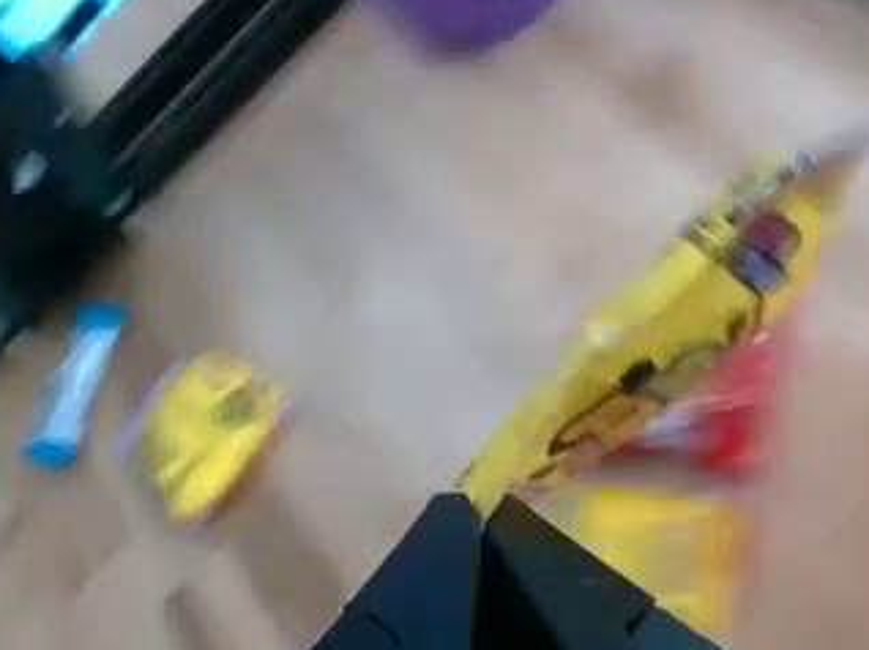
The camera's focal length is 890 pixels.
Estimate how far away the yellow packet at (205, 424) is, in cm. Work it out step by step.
Real span ≈ 7.4 cm
Endpoints: (159, 491), (247, 365)
Span in pixels = √((247 − 159)² + (491 − 365)²) = 154 px
Depth = focal length × real span / span in pixels = 890 × 7.4 / 154 = 42.8 cm
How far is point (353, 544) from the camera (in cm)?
38.2
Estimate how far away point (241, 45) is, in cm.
52.4
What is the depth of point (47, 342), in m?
0.53
